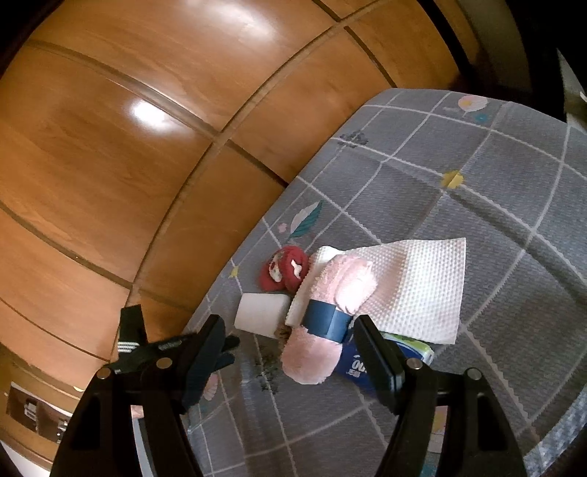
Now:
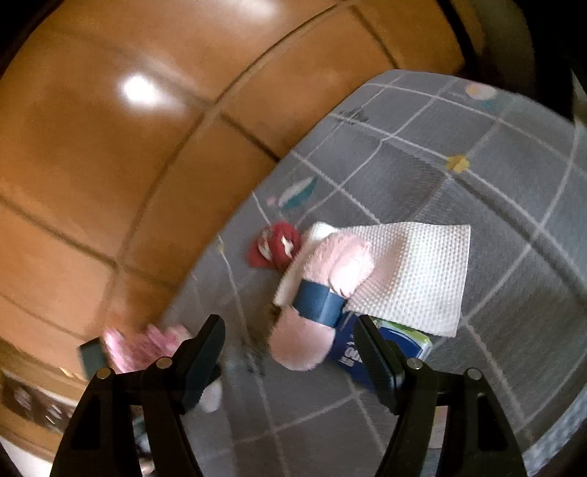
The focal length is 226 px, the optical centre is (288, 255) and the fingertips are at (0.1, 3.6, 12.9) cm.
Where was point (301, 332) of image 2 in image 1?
[310, 349]
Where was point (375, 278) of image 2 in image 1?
[378, 295]
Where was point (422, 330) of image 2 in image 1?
[423, 339]
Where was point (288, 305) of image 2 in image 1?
[298, 324]
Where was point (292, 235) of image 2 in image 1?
[301, 259]
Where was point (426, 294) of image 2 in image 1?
[425, 306]
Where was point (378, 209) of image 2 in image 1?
[379, 228]
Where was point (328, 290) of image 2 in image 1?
[334, 308]
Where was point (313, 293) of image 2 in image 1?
[321, 312]
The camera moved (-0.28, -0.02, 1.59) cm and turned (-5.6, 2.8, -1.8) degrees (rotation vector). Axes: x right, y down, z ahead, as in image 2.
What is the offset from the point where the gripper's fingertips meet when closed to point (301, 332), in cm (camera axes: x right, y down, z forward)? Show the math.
Same point in image 1: (310, 349)
Lens distortion: too large to triangulate
Depth ≈ 16.8 cm
Right of the camera ≈ 1.0 cm
Down from the camera ≈ 6.0 cm
Offset = (right, down, depth) − fingertips = (1.0, 6.0, 16.8) − (0.1, 3.6, 12.9) = (0.9, 2.4, 3.9) cm
Between the fingers? no
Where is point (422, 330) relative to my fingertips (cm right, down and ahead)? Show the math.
Same point in image 1: (423, 339)
Lens distortion: large, but it has little effect on this depth
Corrected for the turn = (423, 339) rotated by (5.6, -2.8, 1.8) degrees = (402, 317)
Shift in x = 402 − 422 = -20 px
Pixels from centre = 402 − 288 = 114 px
Depth = (focal length × move right − pixels from centre × move ahead) ÷ shift = (226 × (-0.28) − 114 × 1.59) ÷ (-20) = (-63.28 − 181.26) ÷ (-20) = -244.54 ÷ (-20) = 12.2 cm
Right of the camera ≈ 8.7 cm
Down from the camera ≈ 4.8 cm
Offset = (right, down, depth) − fingertips = (8.7, 4.8, 12.2) − (0.1, 3.6, 12.9) = (8.6, 1.2, -0.7) cm
Between the fingers? no
